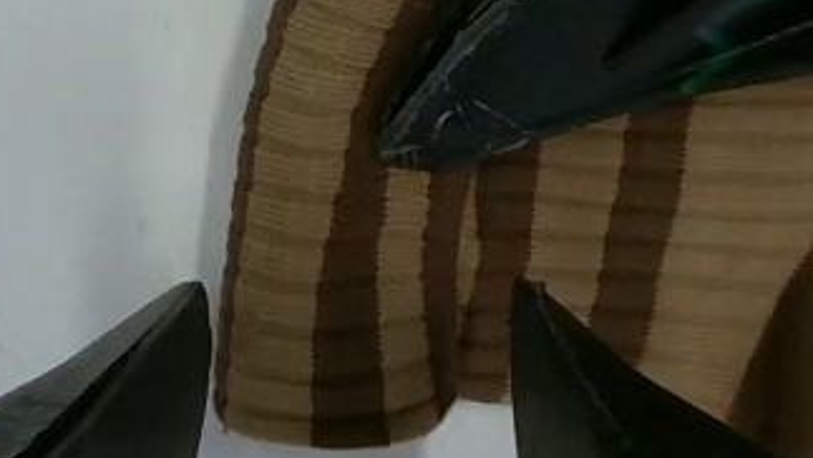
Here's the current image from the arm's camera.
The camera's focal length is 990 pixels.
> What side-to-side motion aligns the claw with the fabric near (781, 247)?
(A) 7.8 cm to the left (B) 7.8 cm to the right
B
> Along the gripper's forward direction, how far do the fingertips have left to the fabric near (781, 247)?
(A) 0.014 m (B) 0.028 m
B
